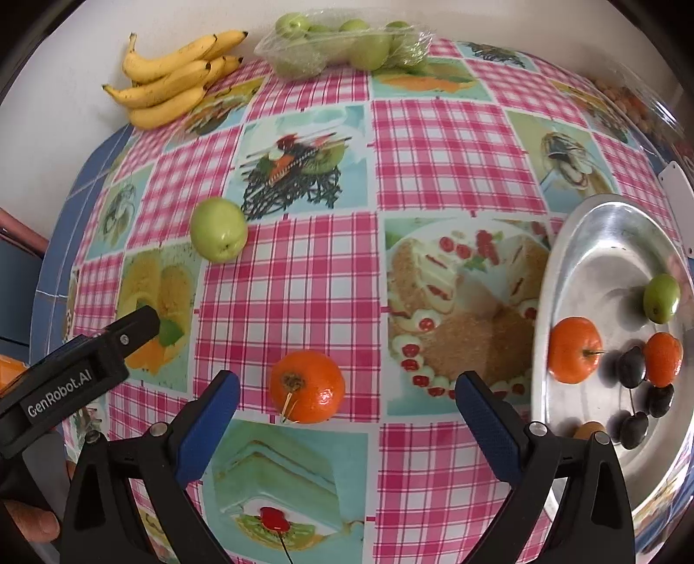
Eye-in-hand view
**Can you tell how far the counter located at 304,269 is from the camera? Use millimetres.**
about 159 millimetres

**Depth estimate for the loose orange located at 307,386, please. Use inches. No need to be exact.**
about 4 inches

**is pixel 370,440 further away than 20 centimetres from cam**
nope

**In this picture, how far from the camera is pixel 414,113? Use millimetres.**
about 178 millimetres

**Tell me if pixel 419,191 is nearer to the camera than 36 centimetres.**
yep

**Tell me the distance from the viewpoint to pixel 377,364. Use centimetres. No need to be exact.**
about 14 centimetres

